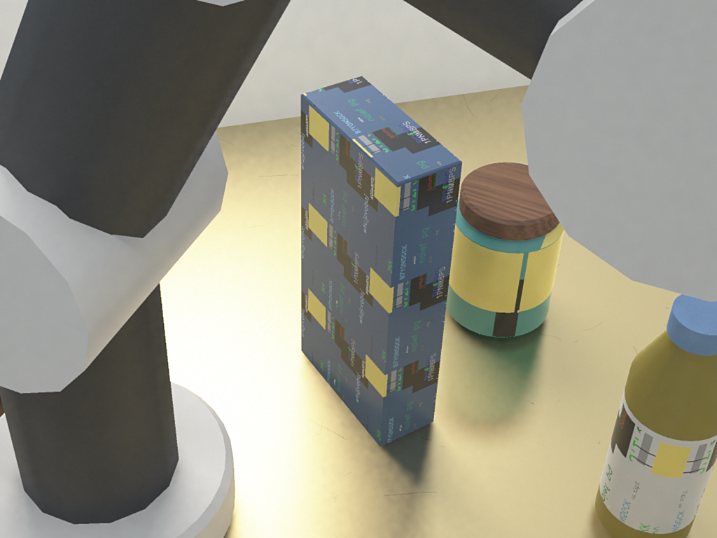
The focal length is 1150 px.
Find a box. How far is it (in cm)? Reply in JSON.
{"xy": [374, 253], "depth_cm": 57.7}
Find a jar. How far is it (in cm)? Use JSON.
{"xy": [503, 252], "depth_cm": 67.3}
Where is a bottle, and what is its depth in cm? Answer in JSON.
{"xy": [664, 430], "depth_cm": 54.8}
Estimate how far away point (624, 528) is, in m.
0.602
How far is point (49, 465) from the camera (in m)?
0.540
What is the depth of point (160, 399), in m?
0.545
